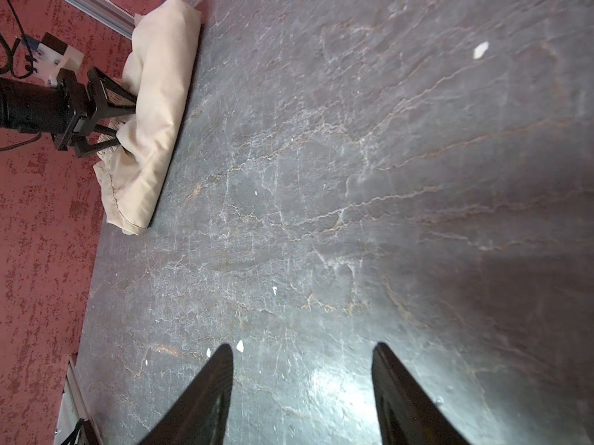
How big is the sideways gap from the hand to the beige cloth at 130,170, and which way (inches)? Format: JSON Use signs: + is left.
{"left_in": 10.0}

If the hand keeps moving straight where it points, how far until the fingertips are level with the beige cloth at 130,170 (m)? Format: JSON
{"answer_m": 0.313}

